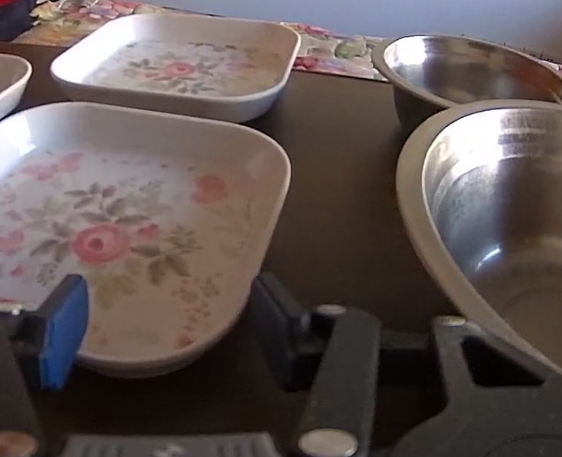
**What's the z-distance of point column 448, row 362 from the camera (millimetres)?**
80 mm

**How do point column 335, row 3 and point column 449, row 421 compare, which is closer to the camera?**
Point column 449, row 421

**Say whether point column 43, row 32 sits closer to the lens than point column 395, row 50 does. (yes/no)**
No

**Say the depth of point column 298, row 15. Answer in millimetres.**
1969 mm

